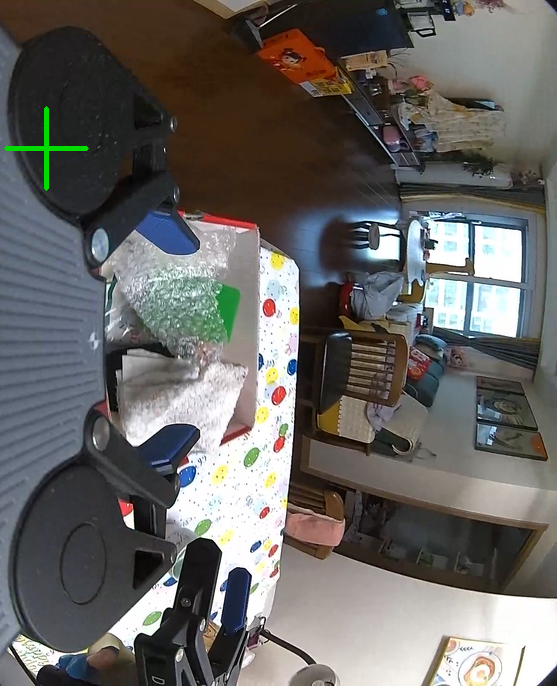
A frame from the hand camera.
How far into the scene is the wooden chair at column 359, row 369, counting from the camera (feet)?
Around 6.3 feet
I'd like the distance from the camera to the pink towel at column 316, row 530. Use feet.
Around 4.0 feet
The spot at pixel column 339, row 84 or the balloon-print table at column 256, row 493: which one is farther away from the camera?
The spot at pixel column 339, row 84
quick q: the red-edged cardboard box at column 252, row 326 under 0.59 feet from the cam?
Nope
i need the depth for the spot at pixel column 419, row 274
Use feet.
Around 11.2 feet
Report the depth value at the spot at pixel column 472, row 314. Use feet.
Around 13.3 feet
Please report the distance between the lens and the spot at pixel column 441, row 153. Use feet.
Around 10.2 feet
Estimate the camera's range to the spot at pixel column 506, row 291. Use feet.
Around 12.1 feet
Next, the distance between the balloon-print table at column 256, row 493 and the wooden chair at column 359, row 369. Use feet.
Around 4.6 feet
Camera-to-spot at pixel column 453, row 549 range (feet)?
Around 8.3 feet
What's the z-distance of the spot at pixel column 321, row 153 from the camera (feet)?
Around 6.9 feet
